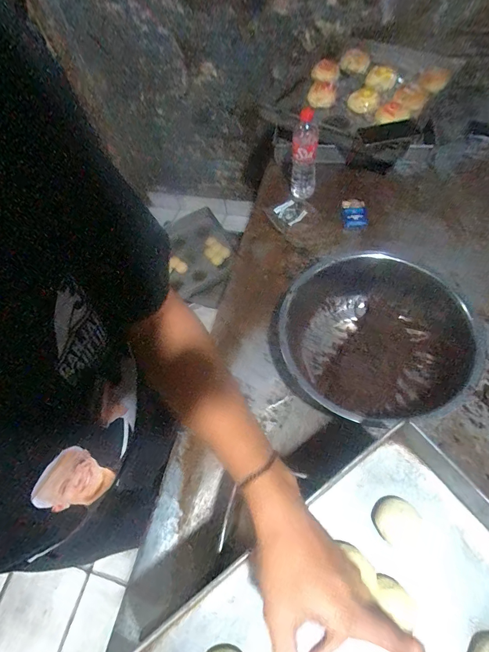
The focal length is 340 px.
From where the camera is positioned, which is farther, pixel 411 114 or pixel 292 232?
pixel 411 114

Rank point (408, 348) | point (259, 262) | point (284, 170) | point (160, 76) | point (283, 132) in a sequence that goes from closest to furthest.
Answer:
point (408, 348)
point (259, 262)
point (283, 132)
point (284, 170)
point (160, 76)

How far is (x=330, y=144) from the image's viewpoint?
3.492ft

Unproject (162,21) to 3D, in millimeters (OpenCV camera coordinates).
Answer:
(-342, -1266, 1432)

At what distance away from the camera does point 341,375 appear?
0.730m

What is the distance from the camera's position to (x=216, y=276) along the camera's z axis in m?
1.748

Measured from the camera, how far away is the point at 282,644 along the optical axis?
0.270 meters

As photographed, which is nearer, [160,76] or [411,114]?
[411,114]

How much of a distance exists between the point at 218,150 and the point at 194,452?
5.373 feet

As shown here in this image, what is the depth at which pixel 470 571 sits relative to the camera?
0.418 m

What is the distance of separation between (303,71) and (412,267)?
102.3cm

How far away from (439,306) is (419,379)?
15.9 cm

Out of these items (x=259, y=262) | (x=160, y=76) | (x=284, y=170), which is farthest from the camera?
(x=160, y=76)

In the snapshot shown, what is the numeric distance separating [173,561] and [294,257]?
715 millimetres

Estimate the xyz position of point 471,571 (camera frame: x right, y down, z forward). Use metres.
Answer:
(0.276, 0.298, 0.418)

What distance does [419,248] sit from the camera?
110.4 centimetres

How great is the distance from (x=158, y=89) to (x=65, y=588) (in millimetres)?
2130

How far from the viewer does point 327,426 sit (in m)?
0.686

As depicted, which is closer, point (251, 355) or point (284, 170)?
point (251, 355)

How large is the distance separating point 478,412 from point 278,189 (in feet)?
3.211

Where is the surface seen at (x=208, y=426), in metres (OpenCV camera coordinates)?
(-0.036, 0.101, 0.346)

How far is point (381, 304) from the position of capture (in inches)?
30.70

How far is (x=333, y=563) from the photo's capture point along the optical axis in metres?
0.288
